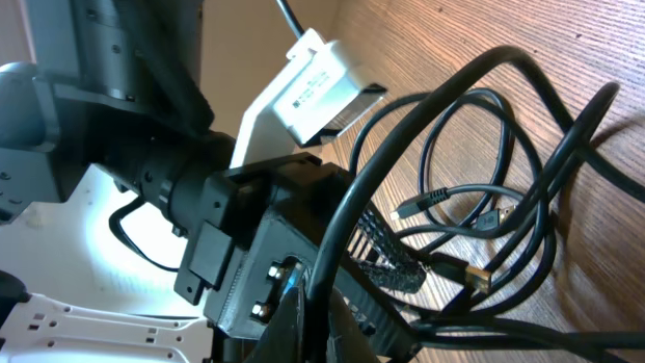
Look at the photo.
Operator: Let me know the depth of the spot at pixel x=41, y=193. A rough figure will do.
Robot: 17 cm.
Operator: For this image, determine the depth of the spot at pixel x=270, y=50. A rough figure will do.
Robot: 71 cm.
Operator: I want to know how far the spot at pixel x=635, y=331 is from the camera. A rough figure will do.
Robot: 15 cm.
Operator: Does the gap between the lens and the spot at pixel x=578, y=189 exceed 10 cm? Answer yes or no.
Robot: Yes.
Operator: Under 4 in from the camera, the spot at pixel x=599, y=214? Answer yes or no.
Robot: No.
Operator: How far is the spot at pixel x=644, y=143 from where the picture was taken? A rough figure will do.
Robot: 16 cm.
